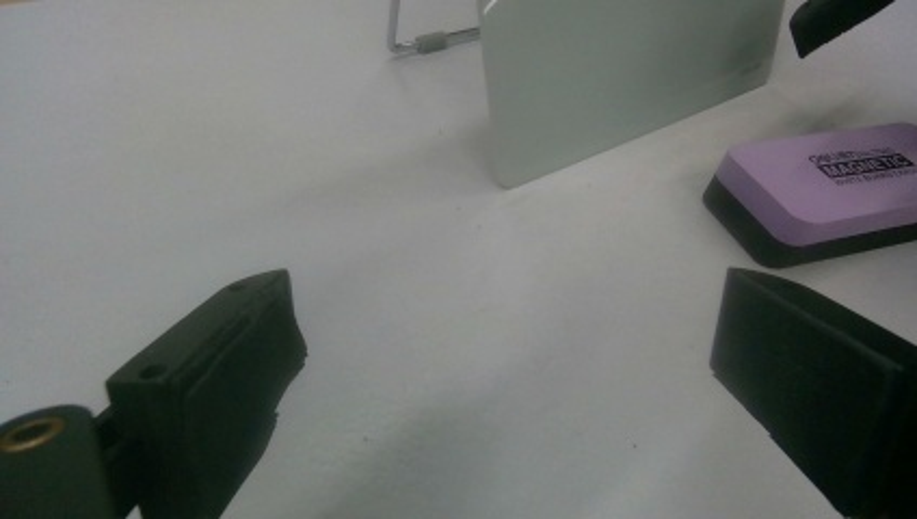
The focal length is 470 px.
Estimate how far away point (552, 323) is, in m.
0.172
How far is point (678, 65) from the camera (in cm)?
24.1
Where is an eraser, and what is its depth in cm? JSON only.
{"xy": [809, 195], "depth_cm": 18.4}
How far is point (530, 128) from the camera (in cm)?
20.5
